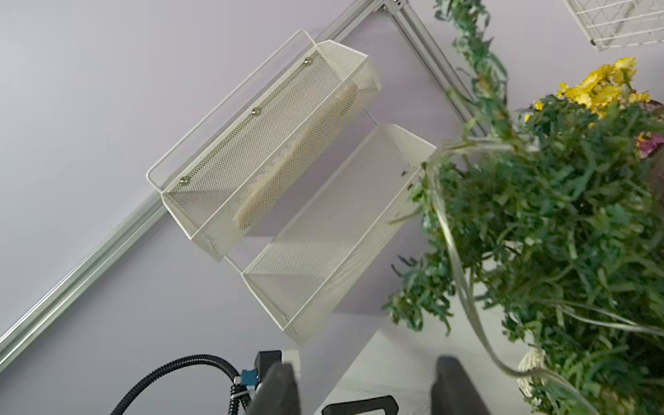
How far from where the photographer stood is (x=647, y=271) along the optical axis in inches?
5.67

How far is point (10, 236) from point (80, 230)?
0.260ft

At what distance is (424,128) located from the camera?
33.49 inches

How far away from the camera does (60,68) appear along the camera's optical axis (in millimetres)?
637

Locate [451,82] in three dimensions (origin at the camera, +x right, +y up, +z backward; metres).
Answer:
(0.224, 0.218, -0.834)

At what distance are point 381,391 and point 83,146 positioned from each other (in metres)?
0.537

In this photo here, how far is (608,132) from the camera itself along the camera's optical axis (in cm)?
15.7

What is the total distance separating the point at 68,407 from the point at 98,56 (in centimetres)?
44.9

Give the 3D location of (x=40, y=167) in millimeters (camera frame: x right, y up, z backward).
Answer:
(-389, 55, -653)

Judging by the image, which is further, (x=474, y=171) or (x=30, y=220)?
(x=30, y=220)

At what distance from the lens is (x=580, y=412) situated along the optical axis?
166 mm

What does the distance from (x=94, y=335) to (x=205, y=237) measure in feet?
0.799

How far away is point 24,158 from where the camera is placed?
64.4 cm

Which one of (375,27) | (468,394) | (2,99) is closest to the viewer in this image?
(468,394)

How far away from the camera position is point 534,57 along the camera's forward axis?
0.635 meters

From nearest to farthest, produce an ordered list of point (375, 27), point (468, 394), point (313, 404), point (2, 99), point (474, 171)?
1. point (468, 394)
2. point (474, 171)
3. point (2, 99)
4. point (375, 27)
5. point (313, 404)

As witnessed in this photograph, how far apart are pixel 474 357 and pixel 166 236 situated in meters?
0.462

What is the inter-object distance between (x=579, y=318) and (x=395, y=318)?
0.204 ft

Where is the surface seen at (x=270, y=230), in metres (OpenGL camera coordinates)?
(-0.095, -0.027, -0.767)

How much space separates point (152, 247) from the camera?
0.711 m

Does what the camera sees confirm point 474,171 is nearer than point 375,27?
Yes

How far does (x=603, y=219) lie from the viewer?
138 mm

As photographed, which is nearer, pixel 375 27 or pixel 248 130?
pixel 248 130
